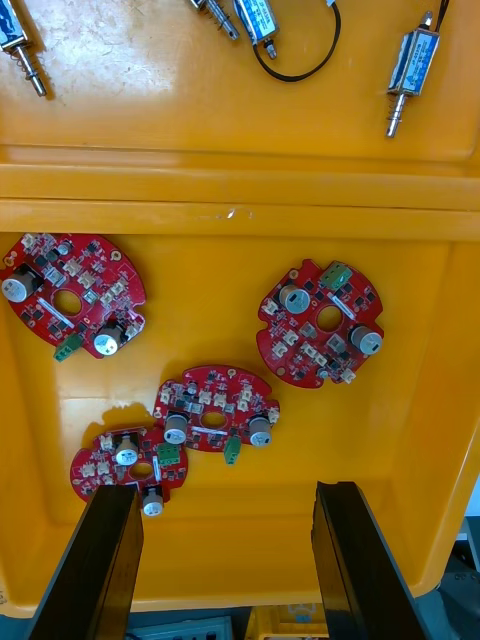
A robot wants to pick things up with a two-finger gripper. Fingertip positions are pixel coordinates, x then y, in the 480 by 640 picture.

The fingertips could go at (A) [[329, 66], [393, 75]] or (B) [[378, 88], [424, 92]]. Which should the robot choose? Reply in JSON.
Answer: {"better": "B", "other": "finger_hits_object"}

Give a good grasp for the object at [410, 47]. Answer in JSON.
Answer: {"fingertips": [[371, 81], [430, 94]]}

